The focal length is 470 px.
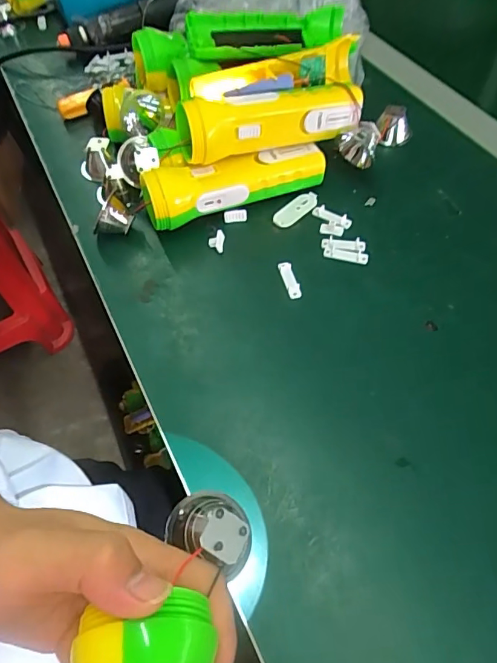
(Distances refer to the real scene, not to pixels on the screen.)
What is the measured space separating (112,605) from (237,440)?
0.166 m

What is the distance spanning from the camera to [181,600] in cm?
16.9

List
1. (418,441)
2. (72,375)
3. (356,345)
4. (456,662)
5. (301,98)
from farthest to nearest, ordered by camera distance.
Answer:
(72,375) → (301,98) → (356,345) → (418,441) → (456,662)

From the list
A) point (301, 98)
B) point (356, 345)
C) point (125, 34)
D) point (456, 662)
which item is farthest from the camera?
point (125, 34)

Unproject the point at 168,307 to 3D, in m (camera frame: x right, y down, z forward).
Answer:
(-0.065, -0.019, 0.382)

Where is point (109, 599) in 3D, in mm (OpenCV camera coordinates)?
(-46, 89, 156)

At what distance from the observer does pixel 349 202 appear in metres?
0.435

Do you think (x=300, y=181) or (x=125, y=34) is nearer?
(x=300, y=181)

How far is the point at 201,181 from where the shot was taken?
400mm

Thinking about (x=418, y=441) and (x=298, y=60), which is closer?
(x=418, y=441)

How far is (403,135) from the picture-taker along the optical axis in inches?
19.02

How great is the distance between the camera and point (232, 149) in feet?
1.323

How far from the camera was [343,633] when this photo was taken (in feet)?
0.821

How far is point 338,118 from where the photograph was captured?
0.421 metres

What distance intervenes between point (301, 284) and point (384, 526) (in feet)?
0.623

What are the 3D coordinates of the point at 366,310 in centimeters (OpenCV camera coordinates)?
(9.3, -1.7, 37.1)

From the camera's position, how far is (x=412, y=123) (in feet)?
1.591

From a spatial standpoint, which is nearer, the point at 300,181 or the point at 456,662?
the point at 456,662

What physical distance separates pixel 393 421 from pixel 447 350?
7.6 centimetres

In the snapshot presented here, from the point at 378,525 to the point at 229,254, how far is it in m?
0.246

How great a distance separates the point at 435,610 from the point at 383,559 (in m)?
0.035

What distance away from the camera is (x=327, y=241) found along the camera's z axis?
1.338ft

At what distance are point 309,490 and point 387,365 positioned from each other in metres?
0.109
